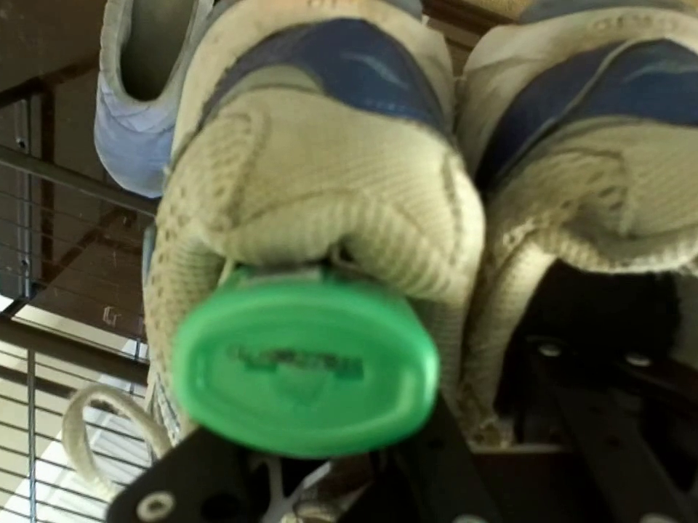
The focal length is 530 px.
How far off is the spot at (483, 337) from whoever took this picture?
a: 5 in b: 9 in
a
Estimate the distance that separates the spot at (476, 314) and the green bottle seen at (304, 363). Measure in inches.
2 in
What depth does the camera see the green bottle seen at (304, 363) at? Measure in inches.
3 in
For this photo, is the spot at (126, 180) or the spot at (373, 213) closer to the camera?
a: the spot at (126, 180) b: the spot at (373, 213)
b
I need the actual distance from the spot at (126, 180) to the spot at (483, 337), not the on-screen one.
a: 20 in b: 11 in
a
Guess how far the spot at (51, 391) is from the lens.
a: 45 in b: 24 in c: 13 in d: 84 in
b
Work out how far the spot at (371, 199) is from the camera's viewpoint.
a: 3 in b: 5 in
a
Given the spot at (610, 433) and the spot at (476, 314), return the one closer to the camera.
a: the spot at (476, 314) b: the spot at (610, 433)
b
